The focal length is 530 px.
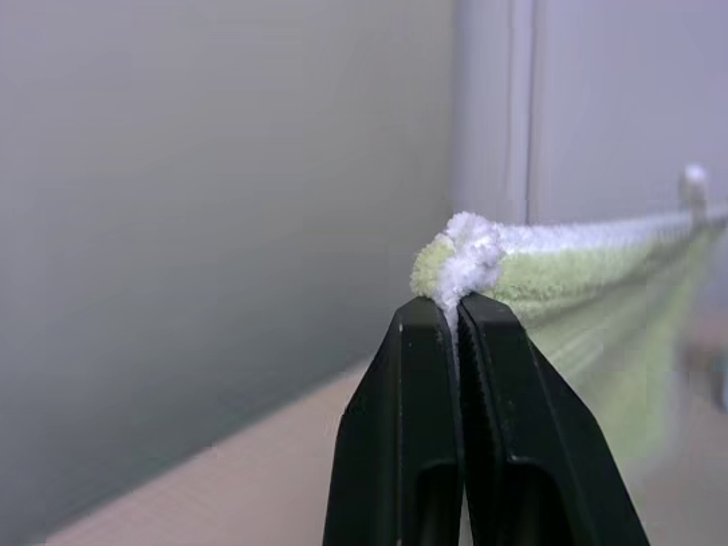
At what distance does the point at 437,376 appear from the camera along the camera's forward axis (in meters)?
0.068

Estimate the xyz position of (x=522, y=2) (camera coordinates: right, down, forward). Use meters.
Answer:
(0.251, -0.431, 0.817)

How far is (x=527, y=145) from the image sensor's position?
2.887 ft

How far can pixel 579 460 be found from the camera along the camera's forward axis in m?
0.060

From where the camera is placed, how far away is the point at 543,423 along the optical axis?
63 mm

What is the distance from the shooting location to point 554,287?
0.372 ft

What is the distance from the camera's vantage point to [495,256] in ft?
0.328

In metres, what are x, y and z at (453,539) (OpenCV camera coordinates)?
(0.011, 0.033, 0.064)

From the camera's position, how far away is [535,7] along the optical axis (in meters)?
0.820

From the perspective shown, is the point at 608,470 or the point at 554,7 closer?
the point at 608,470

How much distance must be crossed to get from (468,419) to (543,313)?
0.048 meters

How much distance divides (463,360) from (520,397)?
14 millimetres

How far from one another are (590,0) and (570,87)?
12.8 cm

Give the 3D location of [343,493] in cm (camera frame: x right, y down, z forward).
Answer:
(-0.2, 2.5, 6.0)

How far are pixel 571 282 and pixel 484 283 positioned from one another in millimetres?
34

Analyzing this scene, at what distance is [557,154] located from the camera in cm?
86.8

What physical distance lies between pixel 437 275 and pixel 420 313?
1.2 cm

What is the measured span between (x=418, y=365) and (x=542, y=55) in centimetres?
89.3

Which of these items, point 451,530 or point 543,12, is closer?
point 451,530

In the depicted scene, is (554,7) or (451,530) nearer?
(451,530)

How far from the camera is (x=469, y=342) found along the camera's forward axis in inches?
3.01
